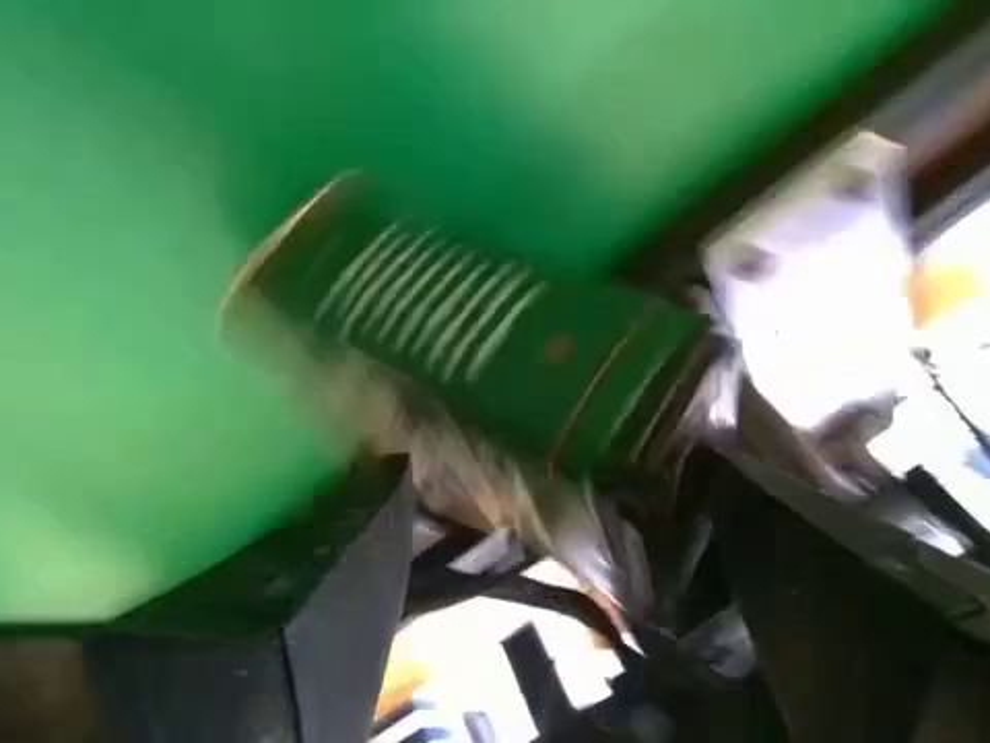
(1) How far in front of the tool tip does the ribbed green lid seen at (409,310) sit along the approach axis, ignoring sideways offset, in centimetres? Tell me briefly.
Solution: 2.0 centimeters or so.
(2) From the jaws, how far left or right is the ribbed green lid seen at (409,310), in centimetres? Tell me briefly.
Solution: Approximately 2.9 centimeters to the left.
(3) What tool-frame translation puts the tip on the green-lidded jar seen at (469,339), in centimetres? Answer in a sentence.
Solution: The fingertips need to go 1.7 centimeters to the left, 2.1 centimeters up and 1.2 centimeters forward.
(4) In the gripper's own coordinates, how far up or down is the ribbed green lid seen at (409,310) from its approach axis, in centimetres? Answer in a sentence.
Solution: It's 2.4 centimeters up.
